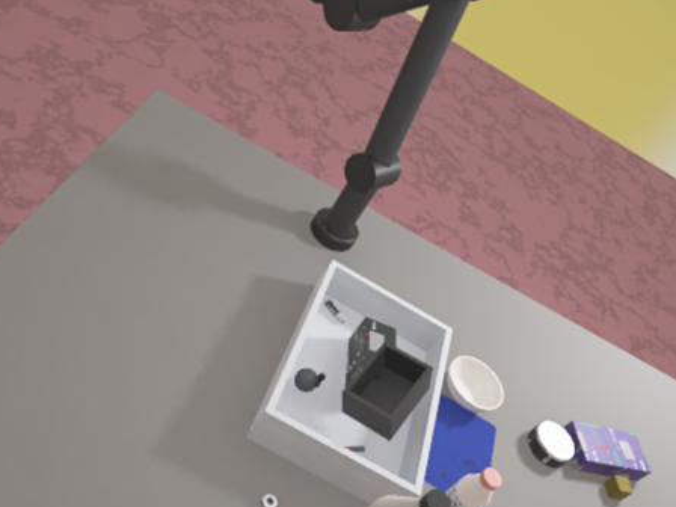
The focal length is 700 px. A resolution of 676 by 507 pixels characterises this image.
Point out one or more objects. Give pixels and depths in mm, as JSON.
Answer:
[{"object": "bowl", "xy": [474, 385], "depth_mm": 1325}, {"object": "can", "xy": [550, 444], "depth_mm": 1265}]

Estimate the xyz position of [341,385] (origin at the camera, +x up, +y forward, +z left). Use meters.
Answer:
(-0.226, 1.176, -0.007)

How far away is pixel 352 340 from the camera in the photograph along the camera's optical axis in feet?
4.059

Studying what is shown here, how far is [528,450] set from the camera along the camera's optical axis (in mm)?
1281

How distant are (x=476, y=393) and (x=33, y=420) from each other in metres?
0.783

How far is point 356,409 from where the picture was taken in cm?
105.4

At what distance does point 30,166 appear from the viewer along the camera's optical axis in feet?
8.133

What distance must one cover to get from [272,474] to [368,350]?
272 millimetres

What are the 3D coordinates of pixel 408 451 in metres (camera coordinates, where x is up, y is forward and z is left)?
(-0.324, 1.118, -0.115)

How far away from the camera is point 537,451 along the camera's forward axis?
1.265m

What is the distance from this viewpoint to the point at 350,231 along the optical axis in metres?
1.433

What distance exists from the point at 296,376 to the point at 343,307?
0.237 metres

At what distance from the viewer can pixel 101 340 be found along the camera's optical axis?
3.367 feet

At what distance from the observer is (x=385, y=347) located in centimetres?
111.4

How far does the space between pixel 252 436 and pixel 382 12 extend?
75.3 centimetres
